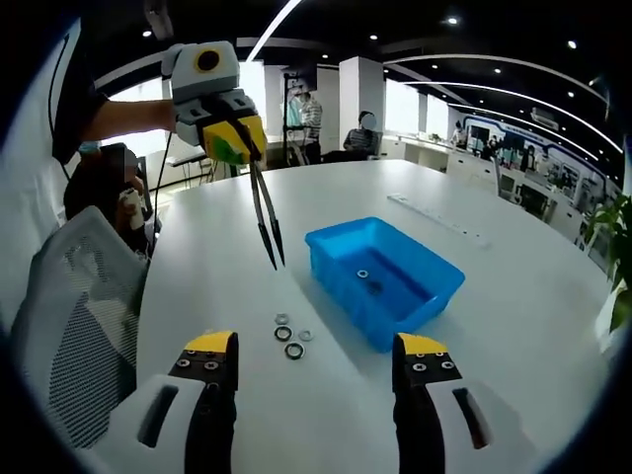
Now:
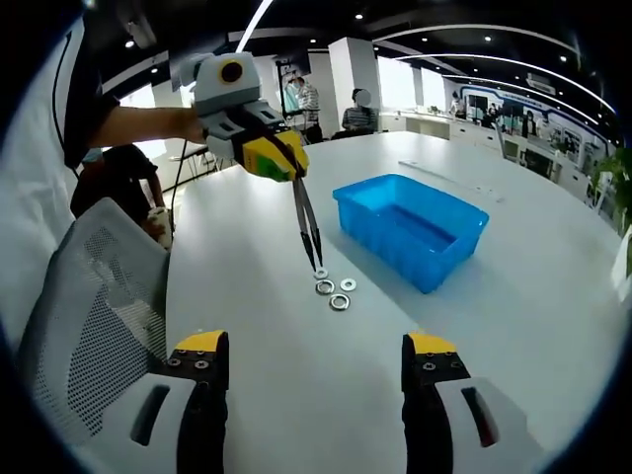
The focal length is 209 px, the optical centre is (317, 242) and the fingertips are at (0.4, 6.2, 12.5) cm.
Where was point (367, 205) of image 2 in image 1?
[337, 254]
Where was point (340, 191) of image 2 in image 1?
[313, 234]
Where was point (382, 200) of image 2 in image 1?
[358, 244]
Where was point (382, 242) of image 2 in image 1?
[348, 295]
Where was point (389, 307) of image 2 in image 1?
[344, 363]
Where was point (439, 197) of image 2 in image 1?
[417, 249]
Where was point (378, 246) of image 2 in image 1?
[343, 297]
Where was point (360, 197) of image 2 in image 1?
[334, 241]
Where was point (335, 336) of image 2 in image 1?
[286, 383]
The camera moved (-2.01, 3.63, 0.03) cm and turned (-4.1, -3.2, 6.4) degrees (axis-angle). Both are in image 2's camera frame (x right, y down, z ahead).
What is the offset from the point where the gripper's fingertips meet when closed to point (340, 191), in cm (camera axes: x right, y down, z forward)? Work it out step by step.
In image 1: (313, 234)
Lens distortion: small
With the camera's turn undone = (313, 234) rotated by (4.1, 3.2, -6.4) degrees = (323, 219)
Parallax in y = 219 - 191 = 28 px
Pixels from centre = 219 - 242 = -23 px
Depth = (focal length * move down - pixels from centre * move ahead) / parallax = (209 * 3.63 - (-23) * 0.03) / 28 = (758.67 - (-0.69)) / 28 = 759.36 / 28 = 27.1 cm
Right of the camera ~ 3.0 cm
Down from the camera ~ -6.8 cm
Offset = (right, down, depth) - fingertips = (3.0, -6.8, 27.1) - (0.4, 6.2, 12.5) = (2.6, -13.0, 14.6) cm
Would the fingertips close on that exact spot? no
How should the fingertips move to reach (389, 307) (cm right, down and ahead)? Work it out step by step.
In image 1: (344, 363)
Lens distortion: too large to triangulate
Estimated depth ~ 17.6 cm
Right of the camera ~ 6.5 cm
Down from the camera ~ 5.9 cm
Offset = (right, down, depth) - fingertips = (6.5, 5.9, 17.6) - (0.4, 6.2, 12.5) = (6.1, -0.3, 5.1) cm
Would the fingertips close on that exact spot? no
